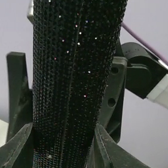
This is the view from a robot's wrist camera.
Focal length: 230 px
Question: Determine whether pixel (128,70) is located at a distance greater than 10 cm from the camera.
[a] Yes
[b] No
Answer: a

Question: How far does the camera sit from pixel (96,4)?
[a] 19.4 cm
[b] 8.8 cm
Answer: b

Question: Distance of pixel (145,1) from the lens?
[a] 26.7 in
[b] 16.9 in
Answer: a

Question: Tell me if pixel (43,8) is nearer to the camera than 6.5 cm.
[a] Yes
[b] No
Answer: b

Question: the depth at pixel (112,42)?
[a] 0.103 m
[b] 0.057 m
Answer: a

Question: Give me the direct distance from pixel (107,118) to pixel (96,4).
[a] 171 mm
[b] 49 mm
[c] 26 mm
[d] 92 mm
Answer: a

